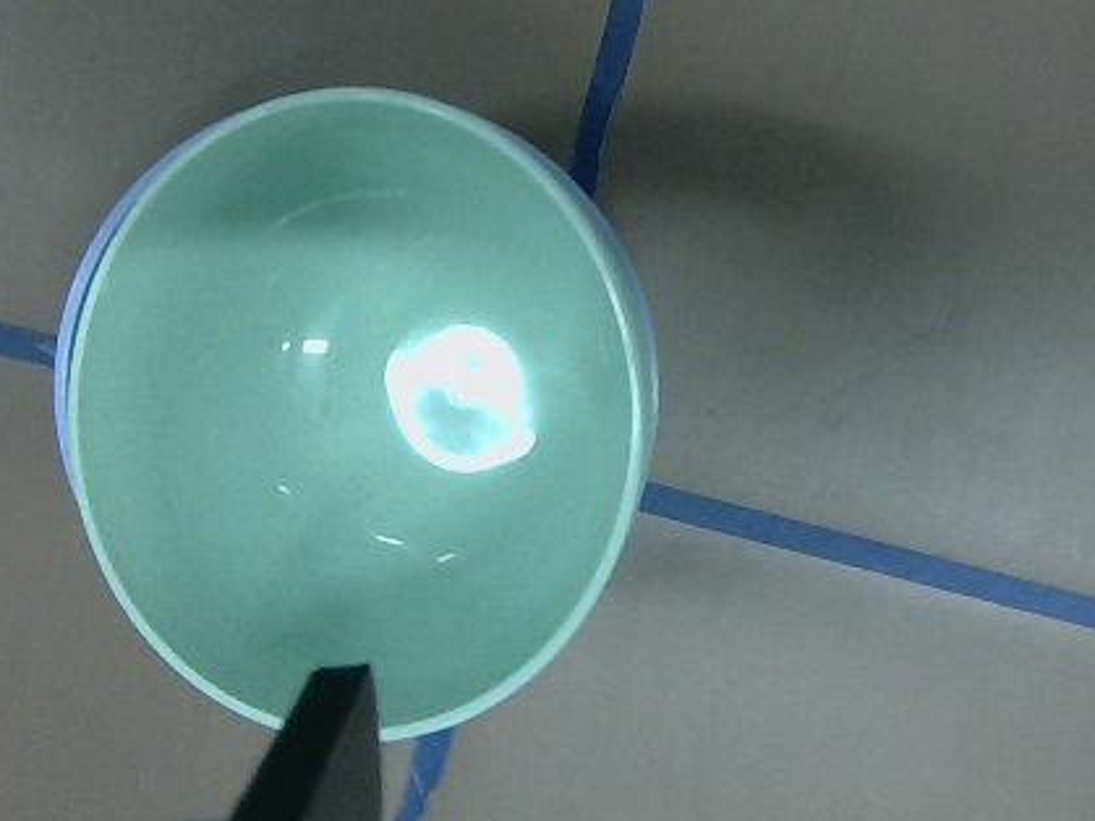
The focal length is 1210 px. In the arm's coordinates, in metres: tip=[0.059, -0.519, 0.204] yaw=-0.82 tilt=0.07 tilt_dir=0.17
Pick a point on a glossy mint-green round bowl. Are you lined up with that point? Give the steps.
Glossy mint-green round bowl: at (356, 343)
Where the gripper would land: (664, 395)
Error right in the picture ≈ -0.092 m
Error up in the picture ≈ 0.020 m
Picture right, in the arm's axes = (cos(yaw), sin(yaw)) = (cos(-0.82), sin(-0.82)) = (0.682, -0.731)
Picture up, in the arm's axes = (-sin(yaw), cos(yaw)) = (0.731, 0.682)
Move = error right * picture right + error up * picture up = -0.092 * (0.682, -0.731) + 0.020 * (0.731, 0.682) = (-0.048, 0.081) m
Target = tip + move = (0.059, -0.519) + (-0.048, 0.081) = (0.011, -0.438) m
Length of the move = sqrt((-0.048)^2 + 0.081^2) = 0.094 m
Lined up (within 0.02 m)? 0.094 >= 0.02, so no
